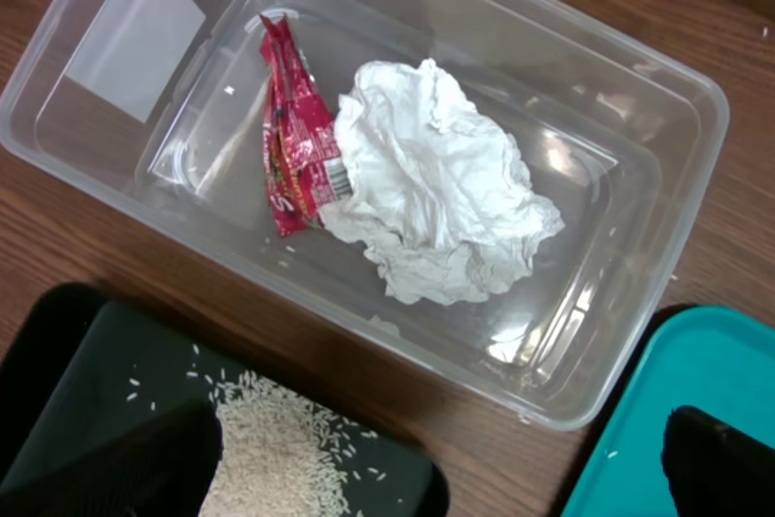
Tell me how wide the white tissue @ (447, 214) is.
about 4.5 inches
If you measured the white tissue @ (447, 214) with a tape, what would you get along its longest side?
about 6.4 inches
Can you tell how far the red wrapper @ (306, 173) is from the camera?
about 11.7 inches
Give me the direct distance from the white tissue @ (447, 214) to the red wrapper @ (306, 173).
about 3.7 inches
